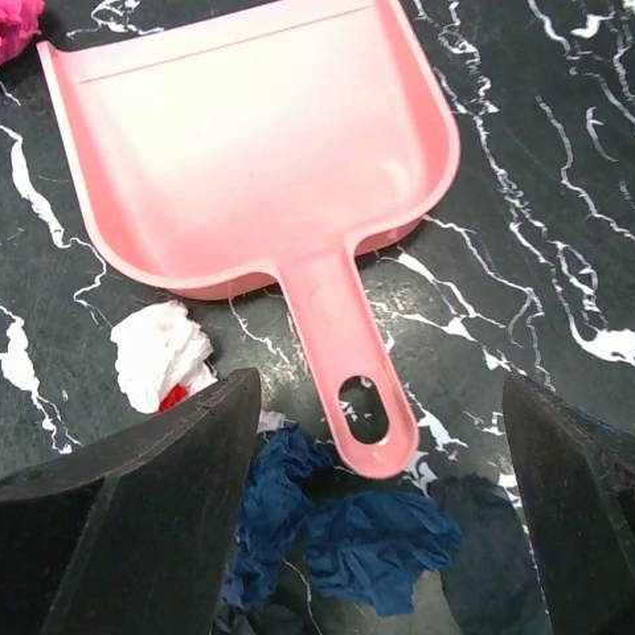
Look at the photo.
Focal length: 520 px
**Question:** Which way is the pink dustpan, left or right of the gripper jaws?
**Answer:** Left.

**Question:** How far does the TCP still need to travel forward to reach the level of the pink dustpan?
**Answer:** 112mm.

